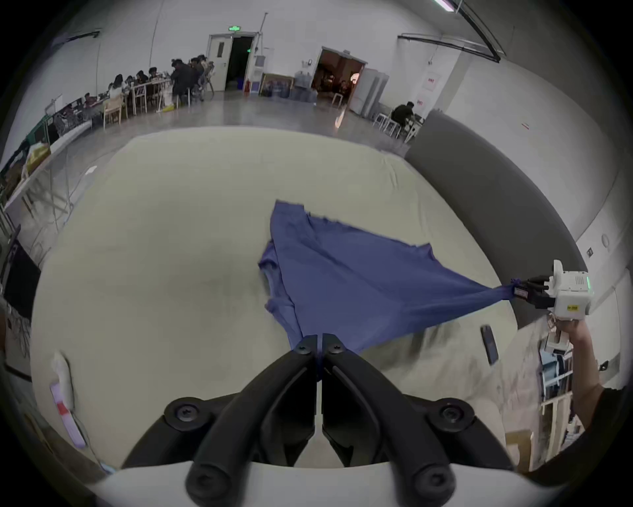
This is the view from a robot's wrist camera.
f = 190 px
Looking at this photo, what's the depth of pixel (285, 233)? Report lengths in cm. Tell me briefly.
Pixel (285, 233) lies at roughly 46.6 centimetres from the camera.
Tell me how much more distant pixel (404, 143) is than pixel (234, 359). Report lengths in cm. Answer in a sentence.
The depth of pixel (404, 143) exceeds that of pixel (234, 359) by 409.7 centimetres.
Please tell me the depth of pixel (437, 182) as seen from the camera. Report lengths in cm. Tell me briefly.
The scene depth at pixel (437, 182) is 103.5 centimetres.
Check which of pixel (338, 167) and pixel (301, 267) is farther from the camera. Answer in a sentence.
Of pixel (338, 167) and pixel (301, 267), the camera is farther from pixel (338, 167).
